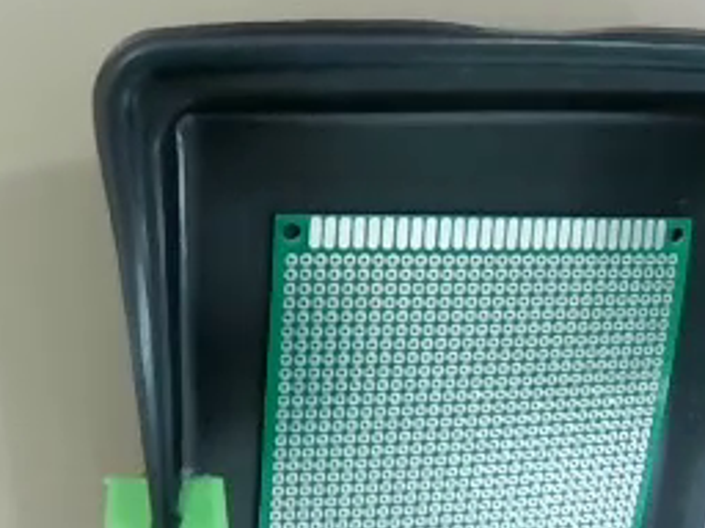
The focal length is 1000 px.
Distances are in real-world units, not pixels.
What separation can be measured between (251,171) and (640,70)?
0.06m

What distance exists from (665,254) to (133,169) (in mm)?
96

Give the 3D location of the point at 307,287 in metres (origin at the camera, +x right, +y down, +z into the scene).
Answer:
(-0.007, 0.004, 0.156)

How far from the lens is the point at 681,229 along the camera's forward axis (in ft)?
0.55

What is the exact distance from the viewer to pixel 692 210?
168 mm

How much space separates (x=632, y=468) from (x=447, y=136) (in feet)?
0.24

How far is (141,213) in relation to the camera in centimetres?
12.2

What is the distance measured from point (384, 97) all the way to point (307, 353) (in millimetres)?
42

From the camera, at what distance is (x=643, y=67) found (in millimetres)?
139

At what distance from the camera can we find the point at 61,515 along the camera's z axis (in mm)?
171

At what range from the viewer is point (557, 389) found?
0.562ft

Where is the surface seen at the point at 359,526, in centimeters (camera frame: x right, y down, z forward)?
(0.2, 4.6, 17.0)

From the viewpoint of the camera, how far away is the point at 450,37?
0.421ft

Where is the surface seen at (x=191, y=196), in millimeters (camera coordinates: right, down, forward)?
(-25, -10, 151)

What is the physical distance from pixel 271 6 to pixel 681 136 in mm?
73

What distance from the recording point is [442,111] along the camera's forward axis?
154mm

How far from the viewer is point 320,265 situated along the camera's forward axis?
15.6cm

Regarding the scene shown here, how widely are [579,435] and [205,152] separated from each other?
0.08 meters
